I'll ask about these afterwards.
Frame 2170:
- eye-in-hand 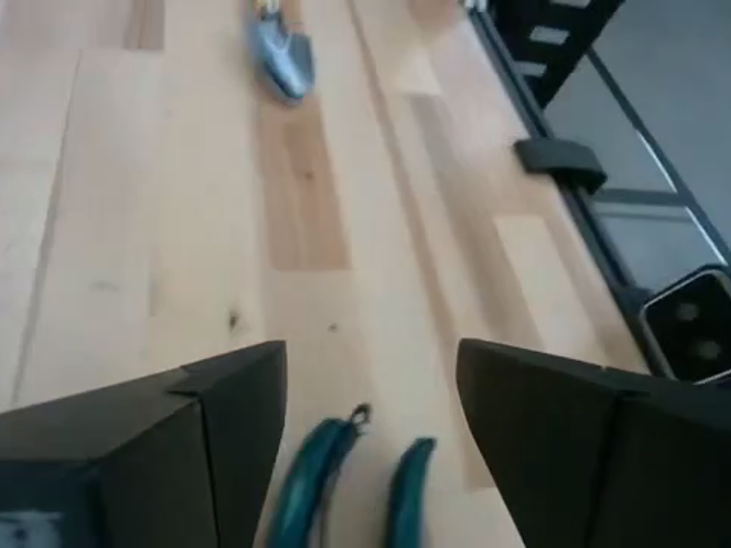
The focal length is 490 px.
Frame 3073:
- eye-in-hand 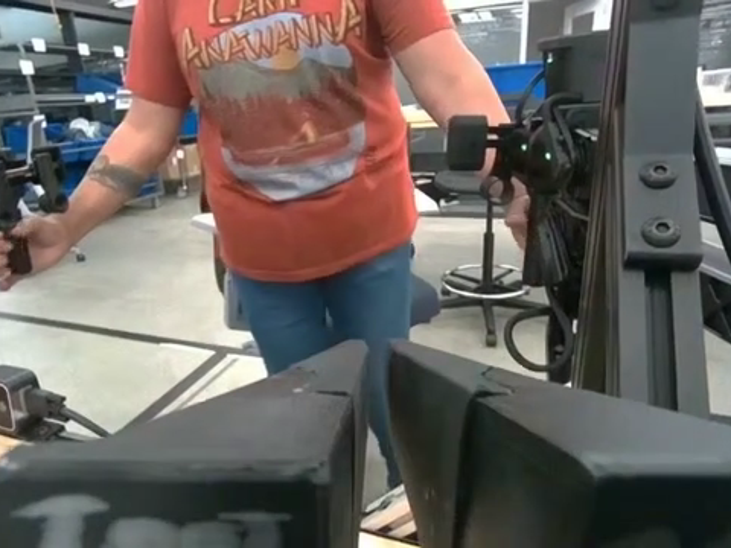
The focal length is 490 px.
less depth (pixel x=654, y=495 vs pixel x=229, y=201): pixel x=654, y=495
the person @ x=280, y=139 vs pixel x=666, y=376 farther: person @ x=280, y=139
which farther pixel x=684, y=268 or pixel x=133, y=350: pixel x=133, y=350
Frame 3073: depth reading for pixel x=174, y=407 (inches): 79.3
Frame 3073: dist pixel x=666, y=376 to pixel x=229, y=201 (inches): 31.7
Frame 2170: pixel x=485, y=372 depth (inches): 4.0
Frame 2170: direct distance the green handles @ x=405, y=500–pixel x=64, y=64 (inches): 10.8
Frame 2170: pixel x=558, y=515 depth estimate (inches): 3.1
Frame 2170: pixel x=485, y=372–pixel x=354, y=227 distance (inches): 6.1
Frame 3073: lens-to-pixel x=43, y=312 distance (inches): 118.6
